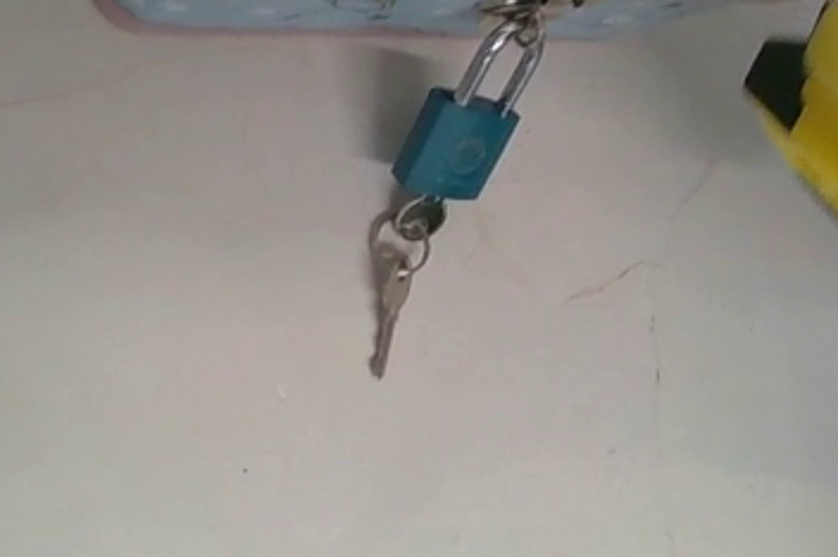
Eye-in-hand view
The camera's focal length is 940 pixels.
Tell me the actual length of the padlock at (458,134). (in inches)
1.9
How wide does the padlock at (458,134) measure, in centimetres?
2.1
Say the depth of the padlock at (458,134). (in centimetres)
22.0
